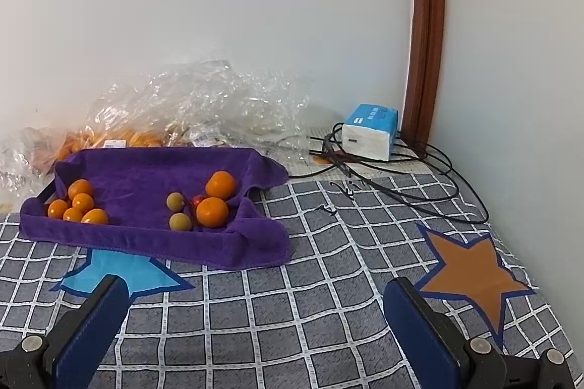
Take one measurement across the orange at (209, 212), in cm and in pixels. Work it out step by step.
True size ≈ 4.1 cm
Opposite edges: (195, 212), (228, 212)
Size in pixels = 228 - 195 = 33 px
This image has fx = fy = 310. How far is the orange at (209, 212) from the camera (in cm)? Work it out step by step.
Depth = focal length * true size / size in pixels = 310 * 4.1 / 33 = 38.5 cm
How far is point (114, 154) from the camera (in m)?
0.51
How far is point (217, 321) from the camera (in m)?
0.28
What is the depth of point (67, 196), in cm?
42.6
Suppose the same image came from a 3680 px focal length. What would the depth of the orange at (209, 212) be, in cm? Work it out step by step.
Depth = focal length * true size / size in pixels = 3680 * 4.1 / 33 = 457.2 cm
